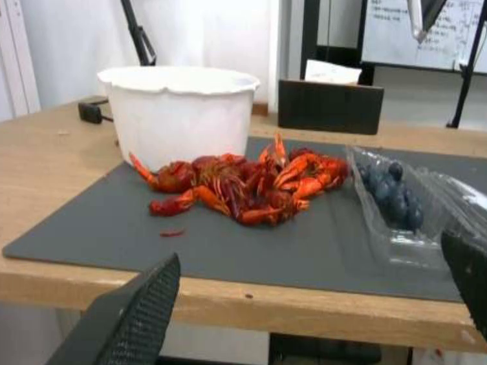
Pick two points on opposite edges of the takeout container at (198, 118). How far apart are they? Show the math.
Real span ≈ 18.3 cm
Opposite edges: (114, 118), (249, 118)
Apparent span = 249 − 114 = 135 px
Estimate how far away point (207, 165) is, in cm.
39.1
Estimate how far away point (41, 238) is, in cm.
29.5
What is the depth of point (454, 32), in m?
2.482
